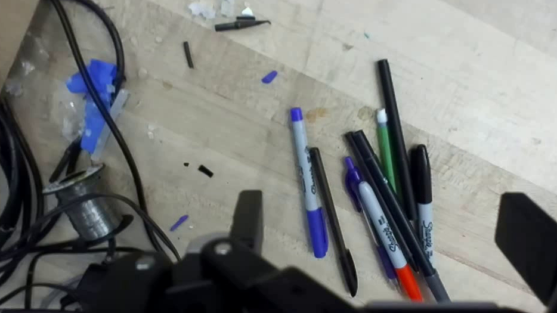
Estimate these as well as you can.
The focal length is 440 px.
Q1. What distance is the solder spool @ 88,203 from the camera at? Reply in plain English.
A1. Roughly 14 inches.

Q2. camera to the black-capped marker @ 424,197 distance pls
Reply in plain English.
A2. Roughly 14 inches.

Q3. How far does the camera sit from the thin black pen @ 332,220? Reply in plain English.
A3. 15 inches or so.

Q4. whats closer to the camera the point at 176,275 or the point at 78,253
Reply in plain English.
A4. I'd say the point at 176,275.

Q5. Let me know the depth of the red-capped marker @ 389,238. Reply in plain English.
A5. It's 14 inches away.

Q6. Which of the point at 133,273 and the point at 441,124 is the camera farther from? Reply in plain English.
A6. The point at 441,124 is farther.

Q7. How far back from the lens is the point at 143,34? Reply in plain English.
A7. 14 inches, roughly.

